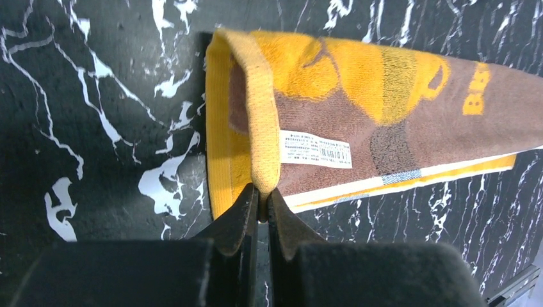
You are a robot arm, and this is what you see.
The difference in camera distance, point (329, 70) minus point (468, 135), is -4.0 inches.
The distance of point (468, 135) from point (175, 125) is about 12.0 inches.
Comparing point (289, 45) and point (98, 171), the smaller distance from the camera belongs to point (98, 171).
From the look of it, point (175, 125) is 6.5 inches from the camera.
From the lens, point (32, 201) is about 5.5 inches away.
